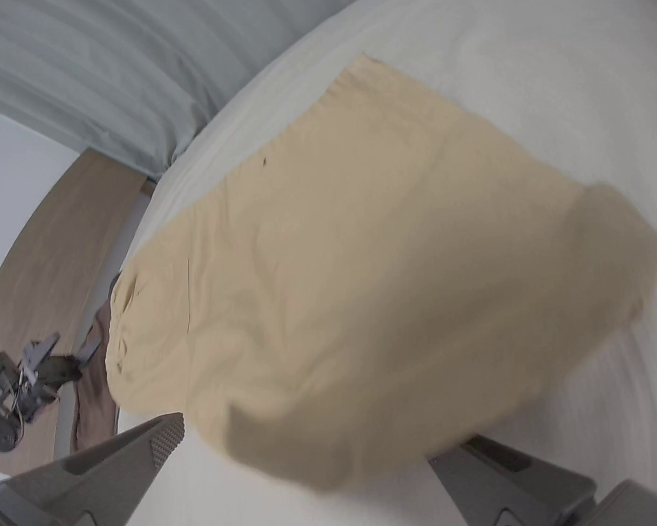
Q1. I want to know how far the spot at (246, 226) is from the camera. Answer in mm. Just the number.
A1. 209

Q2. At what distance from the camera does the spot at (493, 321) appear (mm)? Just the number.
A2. 79

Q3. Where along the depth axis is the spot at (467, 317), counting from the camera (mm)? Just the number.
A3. 86

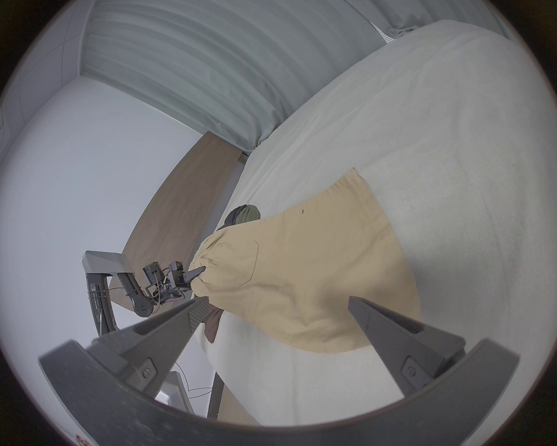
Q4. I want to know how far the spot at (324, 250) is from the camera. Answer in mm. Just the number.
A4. 239

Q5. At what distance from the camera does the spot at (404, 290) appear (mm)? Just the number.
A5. 126

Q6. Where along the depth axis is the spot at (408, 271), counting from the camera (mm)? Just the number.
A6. 131

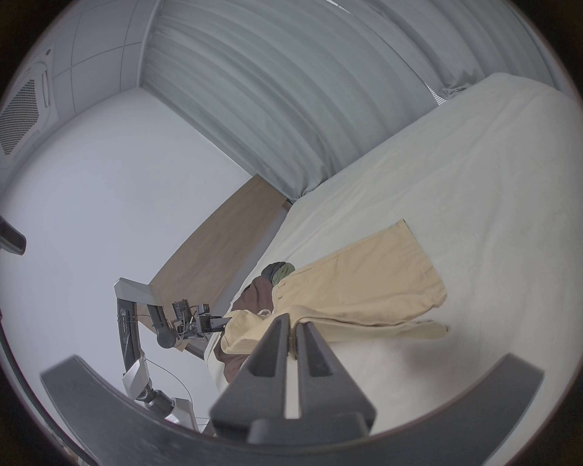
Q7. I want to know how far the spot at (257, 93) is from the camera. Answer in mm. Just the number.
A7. 898

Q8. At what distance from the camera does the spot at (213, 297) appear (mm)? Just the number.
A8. 900

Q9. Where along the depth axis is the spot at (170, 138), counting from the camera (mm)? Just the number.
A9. 1113

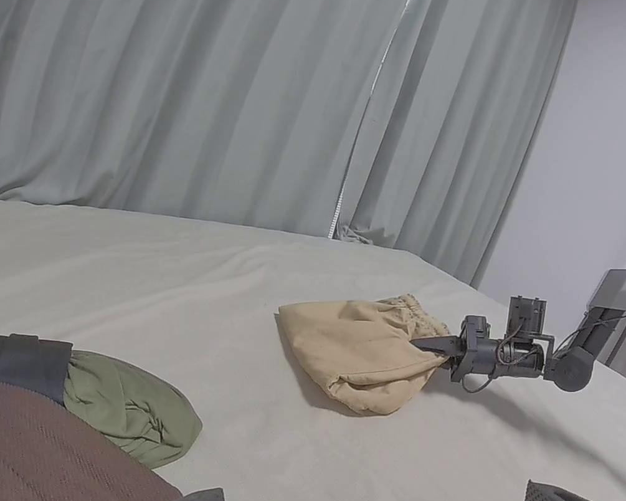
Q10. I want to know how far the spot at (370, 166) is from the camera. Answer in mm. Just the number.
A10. 1497

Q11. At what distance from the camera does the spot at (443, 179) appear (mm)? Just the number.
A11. 1748

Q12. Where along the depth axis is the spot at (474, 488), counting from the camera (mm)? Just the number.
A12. 252

